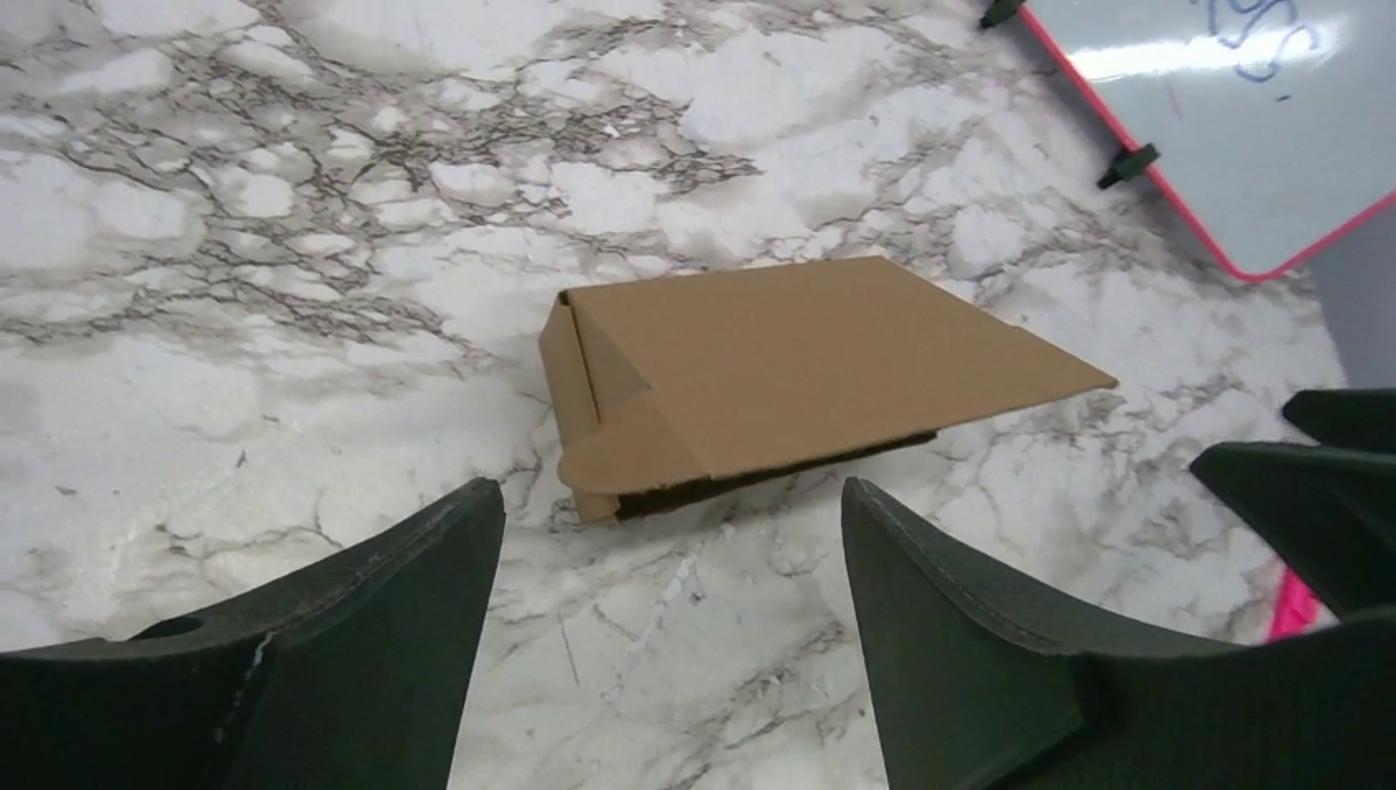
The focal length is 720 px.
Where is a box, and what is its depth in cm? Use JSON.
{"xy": [753, 374], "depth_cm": 24.8}
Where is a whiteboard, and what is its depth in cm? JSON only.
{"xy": [1248, 83], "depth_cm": 49.9}
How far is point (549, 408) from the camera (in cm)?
33.9
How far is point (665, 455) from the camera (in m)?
0.205
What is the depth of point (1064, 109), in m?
0.551
